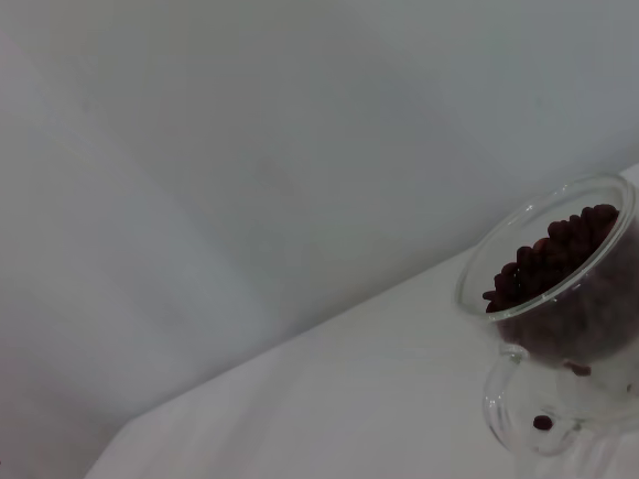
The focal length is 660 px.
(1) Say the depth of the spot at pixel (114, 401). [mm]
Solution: 825 mm
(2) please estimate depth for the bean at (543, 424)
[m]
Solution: 0.296 m
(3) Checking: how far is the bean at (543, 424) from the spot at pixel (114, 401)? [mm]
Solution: 646 mm
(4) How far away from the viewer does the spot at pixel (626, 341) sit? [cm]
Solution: 25.6 cm
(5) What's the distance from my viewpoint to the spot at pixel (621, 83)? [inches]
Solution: 16.4 in
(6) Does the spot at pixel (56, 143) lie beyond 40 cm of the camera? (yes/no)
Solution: yes
